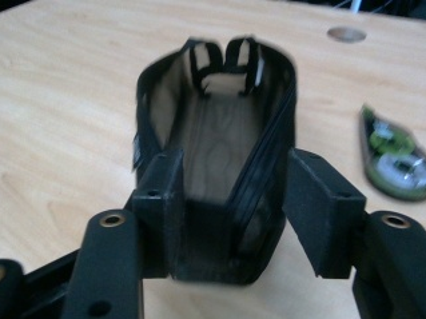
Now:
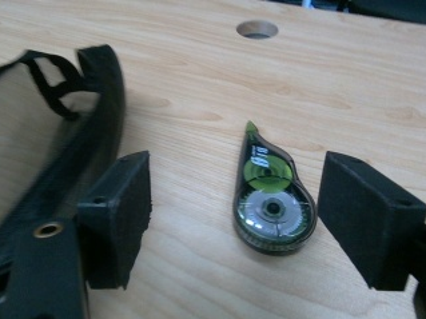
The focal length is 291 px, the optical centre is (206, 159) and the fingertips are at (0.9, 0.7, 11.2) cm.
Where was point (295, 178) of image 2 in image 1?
[418, 145]
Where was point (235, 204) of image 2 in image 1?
[368, 165]
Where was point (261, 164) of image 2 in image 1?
[385, 136]
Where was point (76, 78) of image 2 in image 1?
[217, 61]
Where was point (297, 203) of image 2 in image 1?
[424, 163]
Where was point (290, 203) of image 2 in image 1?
[418, 163]
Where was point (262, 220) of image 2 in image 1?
[397, 175]
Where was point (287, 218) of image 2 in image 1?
[418, 173]
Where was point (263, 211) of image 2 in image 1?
[396, 169]
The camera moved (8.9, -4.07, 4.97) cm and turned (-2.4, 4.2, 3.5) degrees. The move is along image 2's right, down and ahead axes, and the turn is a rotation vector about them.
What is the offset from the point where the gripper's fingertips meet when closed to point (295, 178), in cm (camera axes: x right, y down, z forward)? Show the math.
Same point in image 1: (418, 145)
Lens distortion: small
With the camera's turn undone = (418, 145) rotated by (2.4, -4.2, -3.5) degrees = (386, 122)
Shift in x = 386 - 295 = 91 px
Pixels from centre = 386 - 206 = 180 px
Depth = (focal length × move right - pixels from centre × move ahead) / shift = (291 × 8.9 - 180 × 4.97) / 91 = (2589.9 - 894.6) / 91 = 1695.3 / 91 = 18.6 cm
Right of the camera = (x - centre x) × depth / focal length = (295 - 206) × 18.6 / 291 = 5.7 cm
Down from the camera = (y - centre y) × depth / focal length = (178 - 159) × 18.6 / 291 = 1.2 cm
From the fingertips = (right, down, depth) - fingertips = (5.7, 1.2, 18.6) - (0.9, 0.7, 11.2) = (4.8, 0.5, 7.4) cm
Between the fingers? no
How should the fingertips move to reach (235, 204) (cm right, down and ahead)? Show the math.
Same point in image 1: (368, 165)
Lens distortion: small
With the camera's turn undone = (368, 165) rotated by (2.4, -4.2, -3.5) degrees = (341, 144)
Shift in x = 341 - 235 = 106 px
Pixels from centre = 341 - 206 = 135 px
Depth = (focal length × move right - pixels from centre × move ahead) / shift = (291 × 8.9 - 135 × 4.97) / 106 = (2589.9 - 670.95) / 106 = 1918.95 / 106 = 18.1 cm
Right of the camera = (x - centre x) × depth / focal length = (235 - 206) × 18.1 / 291 = 1.8 cm
Down from the camera = (y - centre y) × depth / focal length = (204 - 159) × 18.1 / 291 = 2.8 cm
From the fingertips = (right, down, depth) - fingertips = (1.8, 2.8, 18.1) - (0.9, 0.7, 11.2) = (0.9, 2.1, 6.9) cm
Between the fingers? no
